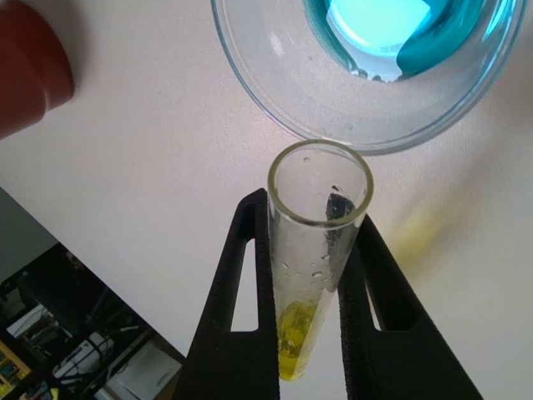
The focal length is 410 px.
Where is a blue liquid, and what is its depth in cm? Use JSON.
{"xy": [389, 34], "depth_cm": 14.5}
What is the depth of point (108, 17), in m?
0.227
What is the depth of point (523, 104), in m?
0.134
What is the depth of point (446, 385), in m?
0.070
